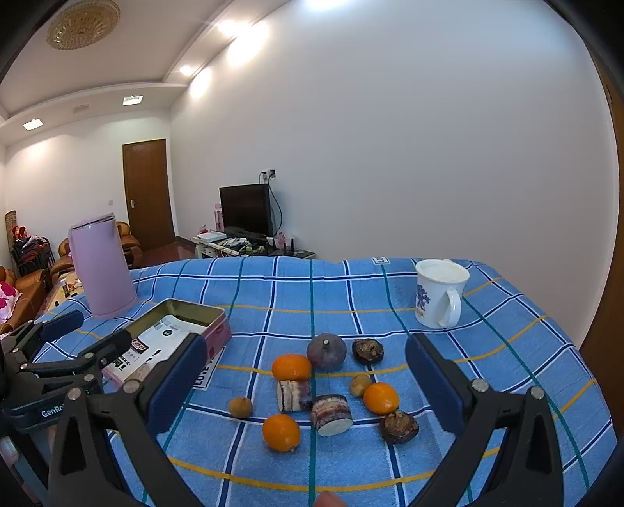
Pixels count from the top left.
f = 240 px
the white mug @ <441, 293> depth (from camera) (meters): 0.33
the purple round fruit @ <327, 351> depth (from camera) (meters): 0.28
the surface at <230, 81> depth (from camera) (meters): 1.96
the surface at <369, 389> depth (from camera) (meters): 0.23
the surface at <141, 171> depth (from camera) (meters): 3.35
